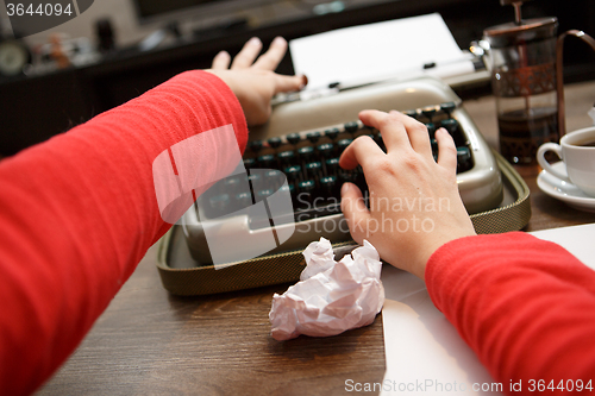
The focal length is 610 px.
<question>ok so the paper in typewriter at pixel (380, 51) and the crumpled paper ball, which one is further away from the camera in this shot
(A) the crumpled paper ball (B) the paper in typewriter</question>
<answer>(B)</answer>
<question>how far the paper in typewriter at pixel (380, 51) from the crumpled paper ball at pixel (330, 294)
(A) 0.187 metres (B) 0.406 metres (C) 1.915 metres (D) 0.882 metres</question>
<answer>(B)</answer>
